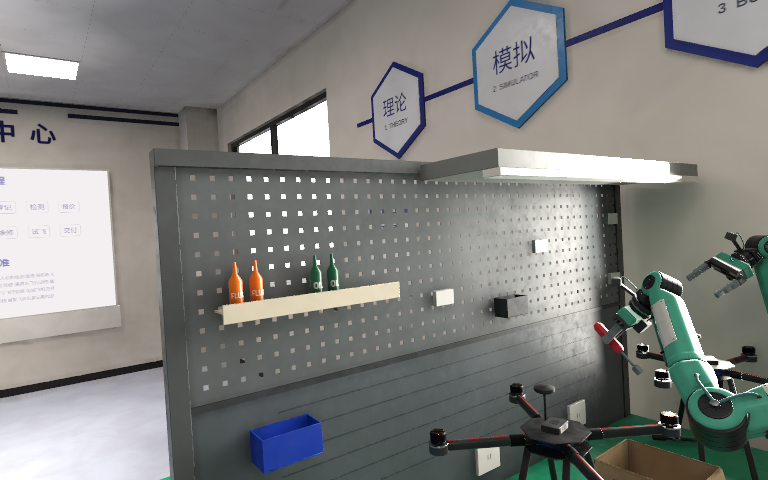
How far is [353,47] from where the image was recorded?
3.648m

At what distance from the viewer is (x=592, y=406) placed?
6.039 ft

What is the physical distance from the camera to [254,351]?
1067 millimetres

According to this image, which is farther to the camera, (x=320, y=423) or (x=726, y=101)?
(x=726, y=101)

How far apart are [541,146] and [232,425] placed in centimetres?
191.7

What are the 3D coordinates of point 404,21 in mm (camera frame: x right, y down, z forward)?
(134, -1433, 3142)

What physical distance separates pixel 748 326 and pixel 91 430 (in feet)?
15.936

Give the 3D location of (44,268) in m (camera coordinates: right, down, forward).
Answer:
(-3.939, 0.331, 5.560)

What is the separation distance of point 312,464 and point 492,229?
86.0 centimetres

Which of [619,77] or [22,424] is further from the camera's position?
[22,424]

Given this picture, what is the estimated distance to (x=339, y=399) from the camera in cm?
119.2

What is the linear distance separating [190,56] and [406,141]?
264.4 cm

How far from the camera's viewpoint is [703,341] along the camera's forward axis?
1.819 meters

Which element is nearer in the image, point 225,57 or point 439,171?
point 439,171

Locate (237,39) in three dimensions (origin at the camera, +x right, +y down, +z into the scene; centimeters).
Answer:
(-128.8, -176.2, 421.1)

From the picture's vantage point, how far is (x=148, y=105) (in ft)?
19.886

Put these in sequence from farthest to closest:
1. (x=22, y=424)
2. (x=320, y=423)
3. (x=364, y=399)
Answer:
(x=22, y=424)
(x=364, y=399)
(x=320, y=423)

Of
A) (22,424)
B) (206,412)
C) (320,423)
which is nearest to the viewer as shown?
(206,412)

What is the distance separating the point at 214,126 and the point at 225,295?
591.4 cm

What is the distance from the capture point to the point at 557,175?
123.5 centimetres

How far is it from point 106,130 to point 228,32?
292.7cm

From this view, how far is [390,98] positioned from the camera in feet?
10.750

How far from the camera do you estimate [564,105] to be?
7.335 feet
